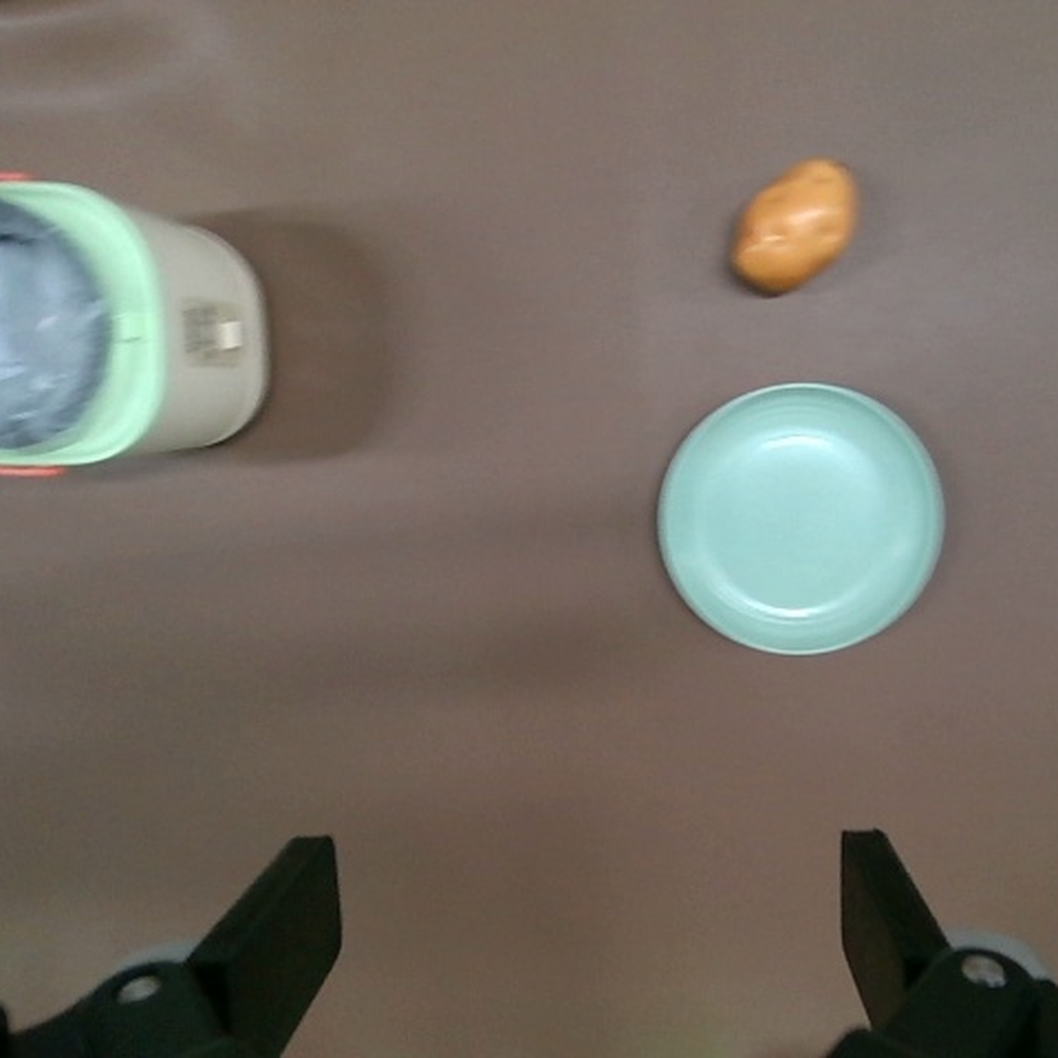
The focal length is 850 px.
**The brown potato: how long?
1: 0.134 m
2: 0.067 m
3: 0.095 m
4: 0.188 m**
3

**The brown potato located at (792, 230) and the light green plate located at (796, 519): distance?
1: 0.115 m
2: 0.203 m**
2

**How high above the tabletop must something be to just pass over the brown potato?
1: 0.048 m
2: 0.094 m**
1

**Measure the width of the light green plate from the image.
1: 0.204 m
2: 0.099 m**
1

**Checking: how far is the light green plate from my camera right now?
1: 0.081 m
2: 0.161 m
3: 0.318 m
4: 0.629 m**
4

